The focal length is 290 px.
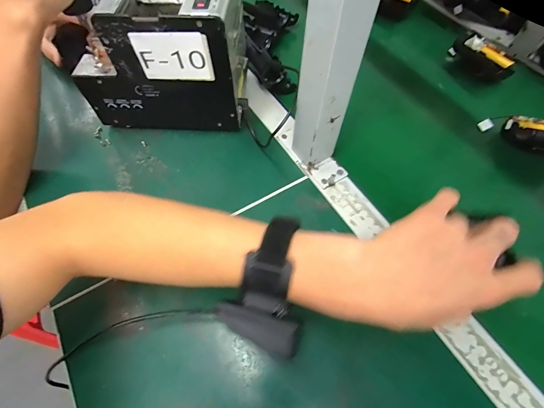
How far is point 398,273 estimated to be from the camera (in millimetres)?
200

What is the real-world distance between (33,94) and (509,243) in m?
0.456

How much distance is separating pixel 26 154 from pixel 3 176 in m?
0.031

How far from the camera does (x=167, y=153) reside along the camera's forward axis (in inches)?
14.73

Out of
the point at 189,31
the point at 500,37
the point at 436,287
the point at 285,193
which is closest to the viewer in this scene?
the point at 436,287

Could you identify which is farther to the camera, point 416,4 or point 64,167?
point 416,4

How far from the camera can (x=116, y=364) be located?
258 millimetres

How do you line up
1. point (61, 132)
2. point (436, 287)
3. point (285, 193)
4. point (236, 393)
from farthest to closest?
point (61, 132) > point (285, 193) > point (236, 393) > point (436, 287)

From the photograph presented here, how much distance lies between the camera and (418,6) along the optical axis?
0.552 metres

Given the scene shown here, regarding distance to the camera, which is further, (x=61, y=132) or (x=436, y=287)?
(x=61, y=132)

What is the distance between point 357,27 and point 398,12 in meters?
0.419

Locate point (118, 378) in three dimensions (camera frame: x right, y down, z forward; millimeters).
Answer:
(-133, 151, 255)

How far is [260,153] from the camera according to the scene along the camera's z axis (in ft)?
1.234

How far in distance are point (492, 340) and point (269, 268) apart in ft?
0.757

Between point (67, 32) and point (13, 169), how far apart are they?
0.972 feet

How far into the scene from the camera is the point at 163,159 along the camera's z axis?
1.210 ft

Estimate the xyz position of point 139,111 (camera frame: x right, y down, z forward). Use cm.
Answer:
(-16.4, -11.5, 36.6)

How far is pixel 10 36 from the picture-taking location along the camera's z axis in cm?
27.4

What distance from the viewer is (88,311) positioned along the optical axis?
0.918 ft

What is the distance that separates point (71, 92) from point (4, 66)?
18.6cm

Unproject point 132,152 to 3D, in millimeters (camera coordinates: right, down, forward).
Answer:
(-177, -65, 374)

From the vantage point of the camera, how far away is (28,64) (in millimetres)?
292
